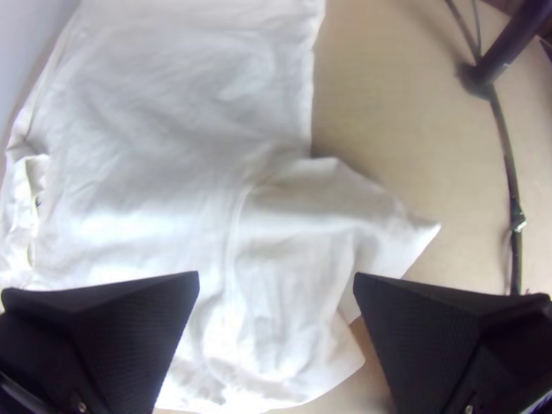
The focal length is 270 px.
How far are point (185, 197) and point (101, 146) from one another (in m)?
0.143

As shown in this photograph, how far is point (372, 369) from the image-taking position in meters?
0.175

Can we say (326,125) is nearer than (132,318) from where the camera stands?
No

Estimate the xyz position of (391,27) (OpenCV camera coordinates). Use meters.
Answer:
(0.136, -0.213, 0.238)

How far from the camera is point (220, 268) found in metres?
0.168

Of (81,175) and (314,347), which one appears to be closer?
(314,347)

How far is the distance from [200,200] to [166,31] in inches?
9.57

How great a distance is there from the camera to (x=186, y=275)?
9.6 cm

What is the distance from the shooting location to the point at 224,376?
165 mm

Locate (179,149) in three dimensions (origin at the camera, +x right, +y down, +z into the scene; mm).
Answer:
(-87, -51, 223)

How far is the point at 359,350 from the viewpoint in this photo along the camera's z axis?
0.178m

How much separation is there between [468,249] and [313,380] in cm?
16.9

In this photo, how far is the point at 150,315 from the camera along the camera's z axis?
2.74 inches

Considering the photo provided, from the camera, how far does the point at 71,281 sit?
199 millimetres

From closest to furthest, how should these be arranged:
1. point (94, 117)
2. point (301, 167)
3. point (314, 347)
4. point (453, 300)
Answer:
point (453, 300) → point (314, 347) → point (301, 167) → point (94, 117)

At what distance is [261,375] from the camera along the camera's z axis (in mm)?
160

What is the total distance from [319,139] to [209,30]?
0.615 ft

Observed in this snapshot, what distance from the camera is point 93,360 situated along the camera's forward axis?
1.65 inches

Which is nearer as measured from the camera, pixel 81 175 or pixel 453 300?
pixel 453 300

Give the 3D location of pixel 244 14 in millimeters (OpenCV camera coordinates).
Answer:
(-37, -229, 252)

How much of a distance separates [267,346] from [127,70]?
1.073 feet

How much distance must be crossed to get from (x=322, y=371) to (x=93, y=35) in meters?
0.536

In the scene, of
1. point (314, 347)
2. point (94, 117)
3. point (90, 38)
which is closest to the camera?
point (314, 347)
